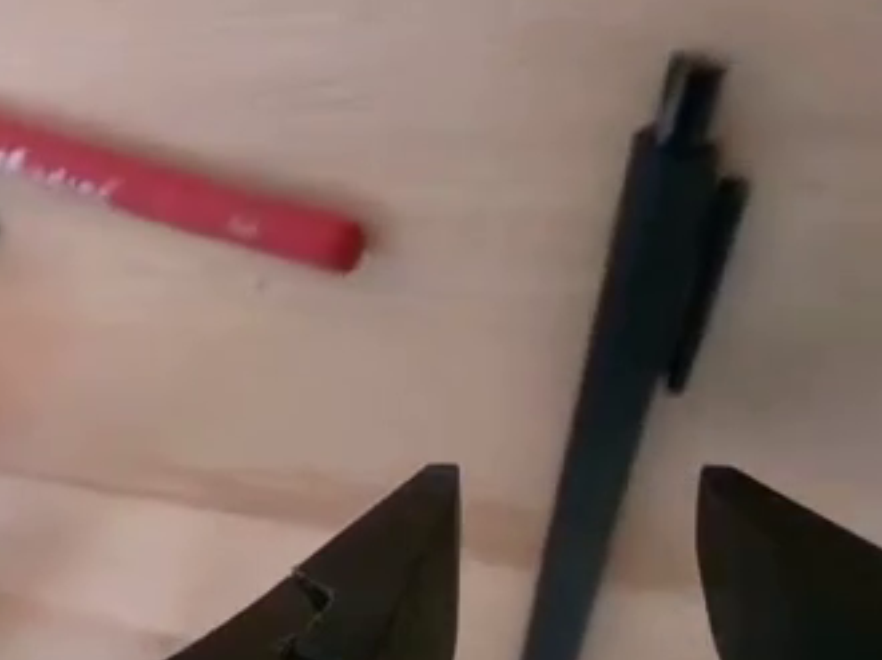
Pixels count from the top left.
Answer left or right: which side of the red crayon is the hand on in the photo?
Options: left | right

right

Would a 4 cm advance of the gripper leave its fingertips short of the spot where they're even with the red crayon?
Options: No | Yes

No

